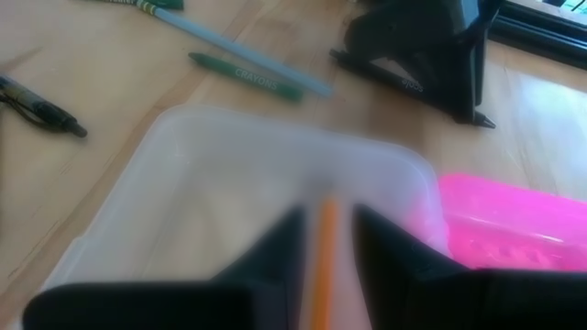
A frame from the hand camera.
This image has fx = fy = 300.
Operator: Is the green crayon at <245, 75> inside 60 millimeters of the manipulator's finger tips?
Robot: no
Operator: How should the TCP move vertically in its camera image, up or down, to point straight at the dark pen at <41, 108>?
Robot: up
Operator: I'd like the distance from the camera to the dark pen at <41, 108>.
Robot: 158 millimeters
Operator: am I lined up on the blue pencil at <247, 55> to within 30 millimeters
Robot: no
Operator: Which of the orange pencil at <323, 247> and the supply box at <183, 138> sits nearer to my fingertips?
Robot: the orange pencil
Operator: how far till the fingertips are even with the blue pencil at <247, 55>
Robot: 147 millimeters
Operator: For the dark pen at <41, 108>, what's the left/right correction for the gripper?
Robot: left 147 millimeters
